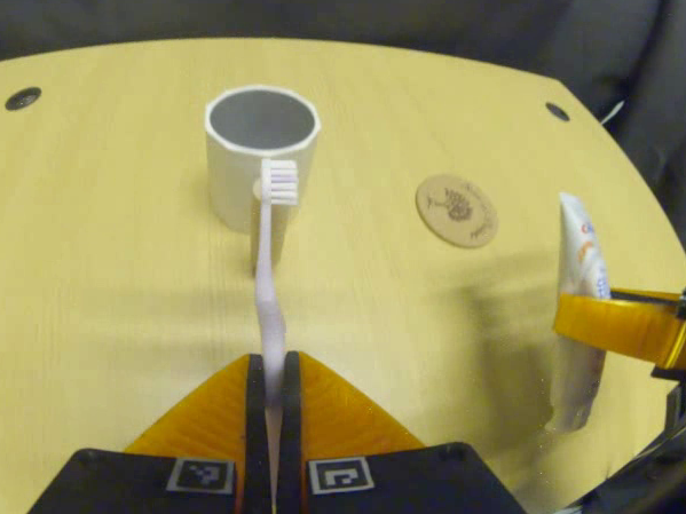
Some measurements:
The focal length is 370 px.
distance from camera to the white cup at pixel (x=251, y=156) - 22.2 cm
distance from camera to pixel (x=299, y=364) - 13.5 cm
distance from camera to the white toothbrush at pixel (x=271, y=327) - 14.0 cm
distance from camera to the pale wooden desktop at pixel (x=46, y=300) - 23.1 cm
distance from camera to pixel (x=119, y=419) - 20.7 cm
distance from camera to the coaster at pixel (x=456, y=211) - 37.7 cm
